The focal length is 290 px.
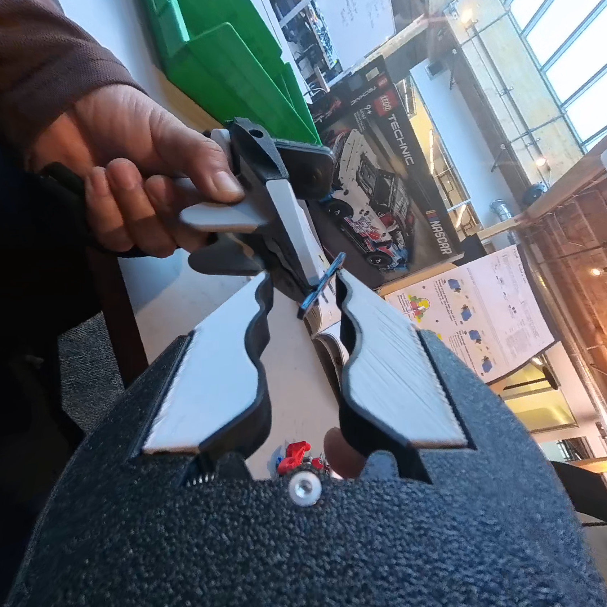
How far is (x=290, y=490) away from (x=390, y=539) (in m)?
0.018

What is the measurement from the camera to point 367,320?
0.328 ft

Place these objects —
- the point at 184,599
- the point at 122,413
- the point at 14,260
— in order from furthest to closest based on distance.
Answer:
the point at 14,260
the point at 122,413
the point at 184,599

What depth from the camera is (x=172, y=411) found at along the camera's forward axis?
0.229 feet

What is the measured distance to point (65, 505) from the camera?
0.053 metres

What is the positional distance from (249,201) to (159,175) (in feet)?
0.174

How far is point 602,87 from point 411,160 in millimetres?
6350

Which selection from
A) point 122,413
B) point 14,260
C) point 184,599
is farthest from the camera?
point 14,260

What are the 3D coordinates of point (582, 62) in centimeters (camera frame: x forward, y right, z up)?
(440.4, 433.3, 372.2)

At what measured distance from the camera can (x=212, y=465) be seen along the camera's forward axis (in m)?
0.065

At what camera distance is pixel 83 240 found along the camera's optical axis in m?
0.171

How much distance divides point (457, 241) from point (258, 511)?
0.603 m

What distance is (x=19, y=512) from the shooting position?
0.609 feet

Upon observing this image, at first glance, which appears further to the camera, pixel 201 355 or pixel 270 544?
pixel 201 355

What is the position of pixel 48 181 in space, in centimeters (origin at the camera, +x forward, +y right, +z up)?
(15.8, -13.6, 6.5)

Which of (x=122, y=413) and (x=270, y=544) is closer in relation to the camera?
(x=270, y=544)

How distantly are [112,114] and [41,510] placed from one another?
254 millimetres

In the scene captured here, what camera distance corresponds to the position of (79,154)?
170 mm

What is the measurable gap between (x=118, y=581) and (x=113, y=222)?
169 mm

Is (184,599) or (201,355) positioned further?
(201,355)

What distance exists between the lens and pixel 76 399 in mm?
745

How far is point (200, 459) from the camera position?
0.204ft

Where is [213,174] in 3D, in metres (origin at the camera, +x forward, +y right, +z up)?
(0.154, -0.047, 0.068)
